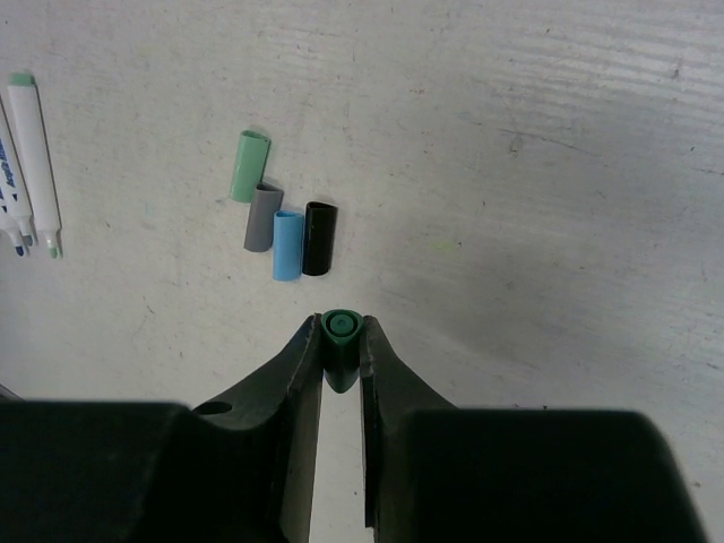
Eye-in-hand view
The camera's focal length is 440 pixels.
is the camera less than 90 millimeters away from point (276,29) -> No
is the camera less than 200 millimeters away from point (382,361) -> Yes
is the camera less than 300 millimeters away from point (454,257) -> Yes
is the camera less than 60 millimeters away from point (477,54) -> No
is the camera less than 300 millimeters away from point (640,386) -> Yes
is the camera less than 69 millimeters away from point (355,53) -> No
